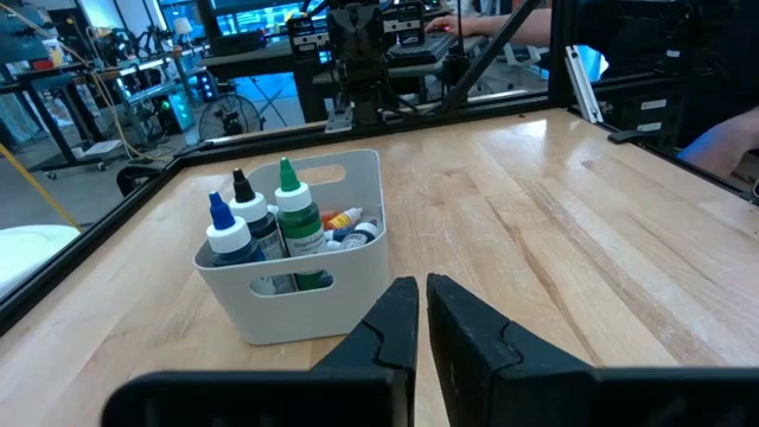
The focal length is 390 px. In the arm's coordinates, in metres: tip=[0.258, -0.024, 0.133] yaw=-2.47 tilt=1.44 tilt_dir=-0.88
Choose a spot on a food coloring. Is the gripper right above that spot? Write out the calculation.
Food coloring: pixel (285, 220)
Going straight down, the gripper lands: below the picture
Offset right in the picture ≈ -0.096 m
Offset up in the picture ≈ 0.177 m
Picture right, in the arm's axes = (cos(yaw), sin(yaw)) = (cos(-2.47), sin(-2.47)) = (-0.783, -0.622)
Picture up, in the arm's axes = (-sin(yaw), cos(yaw)) = (0.622, -0.783)
Move = offset right · picture right + offset up · picture up = -0.096 · (-0.783, -0.622) + 0.177 · (0.622, -0.783) = (0.185, -0.079) m
Goal = tip + move = (0.258, -0.024) + (0.185, -0.079) = (0.443, -0.103) m
Distance to move = √(0.185² + (-0.079)²) = 0.201 m
Lined up (within 0.02 m)? 0.201 ≥ 0.02, so no
